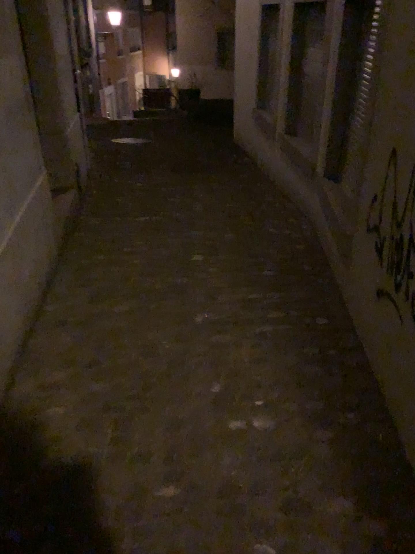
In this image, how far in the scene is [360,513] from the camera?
1.44 meters

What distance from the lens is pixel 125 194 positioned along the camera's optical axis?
484 centimetres

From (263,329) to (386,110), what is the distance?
1.20 m

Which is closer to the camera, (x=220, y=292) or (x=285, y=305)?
(x=285, y=305)

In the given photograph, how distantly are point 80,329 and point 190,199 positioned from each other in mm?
2550

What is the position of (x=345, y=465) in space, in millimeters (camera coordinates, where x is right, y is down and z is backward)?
(486, 678, -1604)

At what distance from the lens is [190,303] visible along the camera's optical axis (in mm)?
2715

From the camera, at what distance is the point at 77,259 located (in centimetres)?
330

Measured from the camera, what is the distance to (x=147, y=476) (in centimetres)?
159

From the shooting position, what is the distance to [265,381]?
80.4 inches

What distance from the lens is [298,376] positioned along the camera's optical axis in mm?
2061

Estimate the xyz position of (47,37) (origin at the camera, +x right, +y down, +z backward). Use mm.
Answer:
(-1296, -1906, -3744)

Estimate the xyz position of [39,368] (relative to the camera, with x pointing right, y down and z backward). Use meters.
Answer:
(-0.78, 0.45, -2.14)

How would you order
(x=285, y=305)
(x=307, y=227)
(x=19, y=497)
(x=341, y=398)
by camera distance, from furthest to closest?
1. (x=307, y=227)
2. (x=285, y=305)
3. (x=341, y=398)
4. (x=19, y=497)

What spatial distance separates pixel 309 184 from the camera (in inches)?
157

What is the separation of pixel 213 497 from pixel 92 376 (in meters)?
0.83

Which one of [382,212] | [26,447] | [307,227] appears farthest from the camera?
[307,227]

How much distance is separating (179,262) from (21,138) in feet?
4.26

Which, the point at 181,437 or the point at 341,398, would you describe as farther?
the point at 341,398

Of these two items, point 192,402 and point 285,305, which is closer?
point 192,402

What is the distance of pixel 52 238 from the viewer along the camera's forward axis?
10.1ft

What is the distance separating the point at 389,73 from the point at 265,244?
1712mm

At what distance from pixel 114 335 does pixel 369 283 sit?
129 centimetres
